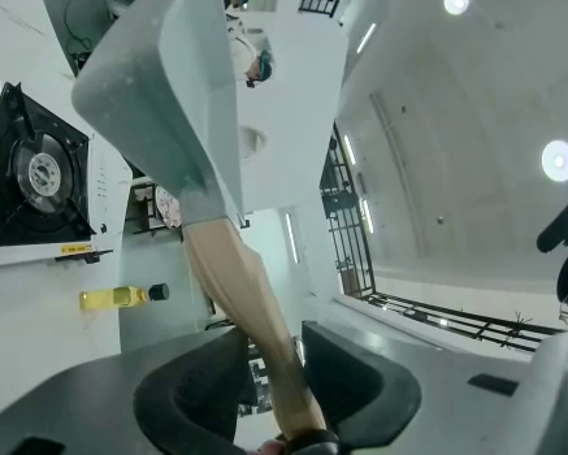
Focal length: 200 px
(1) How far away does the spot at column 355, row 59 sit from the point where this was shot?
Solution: 15.9ft
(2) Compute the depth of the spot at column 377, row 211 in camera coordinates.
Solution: 24.0ft
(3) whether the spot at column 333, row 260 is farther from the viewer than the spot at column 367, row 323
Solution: Yes
